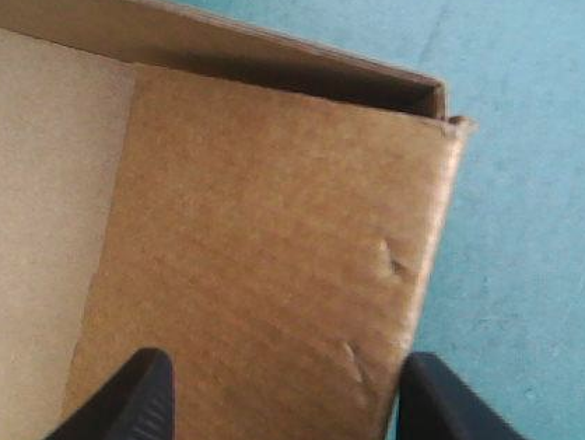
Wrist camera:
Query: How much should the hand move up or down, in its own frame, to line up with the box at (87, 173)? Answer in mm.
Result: 8mm up.
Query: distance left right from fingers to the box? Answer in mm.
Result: 63mm to the left.
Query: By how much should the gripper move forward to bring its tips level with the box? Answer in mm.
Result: Approximately 111mm.
